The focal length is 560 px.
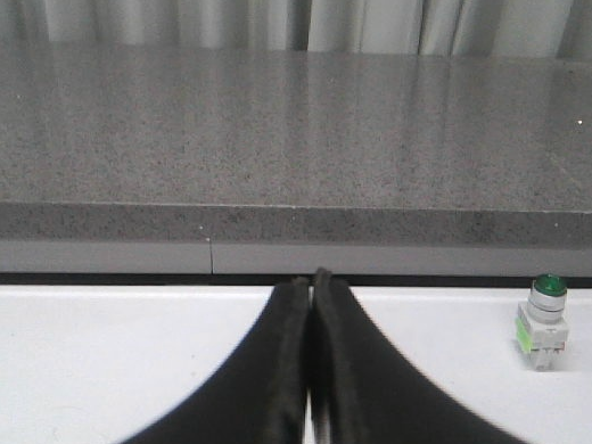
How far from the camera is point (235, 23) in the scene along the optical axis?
1065 millimetres

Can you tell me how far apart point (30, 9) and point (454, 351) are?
994 mm

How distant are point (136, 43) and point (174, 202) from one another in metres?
0.672

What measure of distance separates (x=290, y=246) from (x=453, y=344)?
17.5 cm

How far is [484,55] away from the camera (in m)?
1.122

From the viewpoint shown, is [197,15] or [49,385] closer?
[49,385]

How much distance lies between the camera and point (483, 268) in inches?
22.39

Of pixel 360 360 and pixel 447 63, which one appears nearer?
pixel 360 360

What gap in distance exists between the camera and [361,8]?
1.042 meters

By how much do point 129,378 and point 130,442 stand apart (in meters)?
0.428

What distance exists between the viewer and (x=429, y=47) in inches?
42.10

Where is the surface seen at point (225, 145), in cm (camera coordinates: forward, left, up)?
(64.2, 8.1, 8.9)

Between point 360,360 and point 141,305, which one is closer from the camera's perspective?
point 360,360

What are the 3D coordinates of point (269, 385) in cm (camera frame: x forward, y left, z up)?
(7.9, 0.4, -2.3)

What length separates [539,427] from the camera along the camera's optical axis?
43.0cm

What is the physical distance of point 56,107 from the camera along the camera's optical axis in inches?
28.96

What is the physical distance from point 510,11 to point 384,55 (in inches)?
10.70

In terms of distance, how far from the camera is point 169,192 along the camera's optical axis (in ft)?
1.754

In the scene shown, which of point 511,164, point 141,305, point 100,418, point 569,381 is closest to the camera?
point 100,418

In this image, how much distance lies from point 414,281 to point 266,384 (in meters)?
0.516

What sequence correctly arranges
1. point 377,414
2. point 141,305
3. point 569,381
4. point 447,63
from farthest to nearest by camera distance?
point 447,63 → point 141,305 → point 569,381 → point 377,414

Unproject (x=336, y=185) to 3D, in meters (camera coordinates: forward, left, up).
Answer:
(0.559, -0.041, 0.037)

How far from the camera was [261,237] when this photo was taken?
0.534 m
